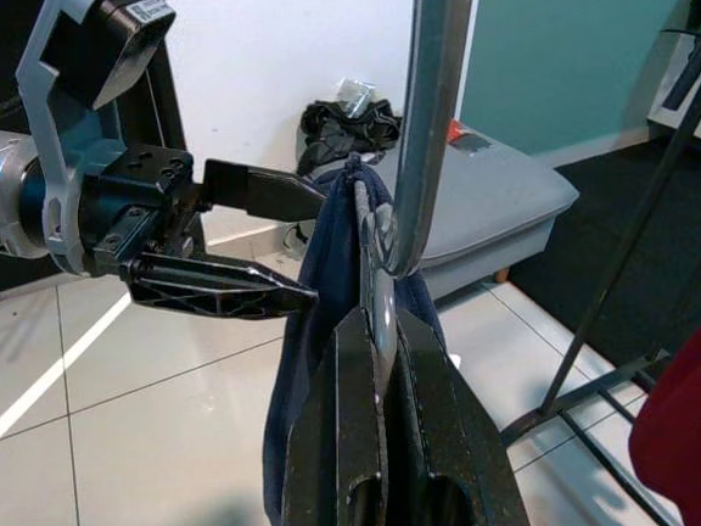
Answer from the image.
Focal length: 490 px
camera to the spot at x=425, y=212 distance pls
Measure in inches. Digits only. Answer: 2.7
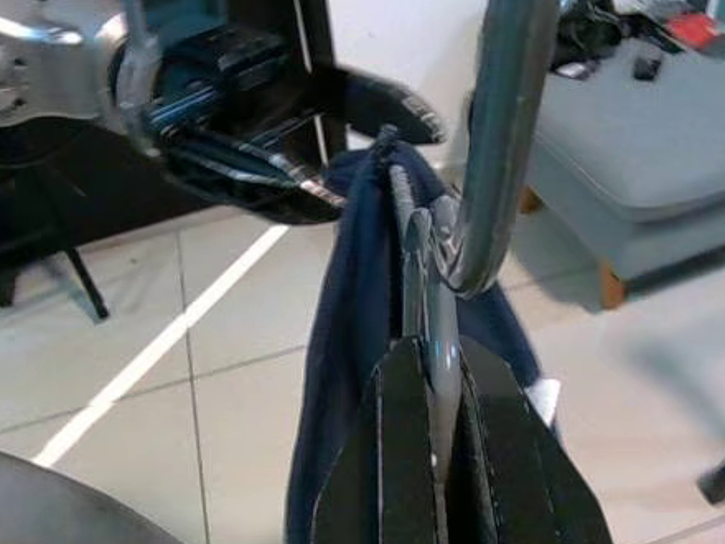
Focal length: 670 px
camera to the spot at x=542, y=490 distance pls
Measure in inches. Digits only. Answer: 2.8
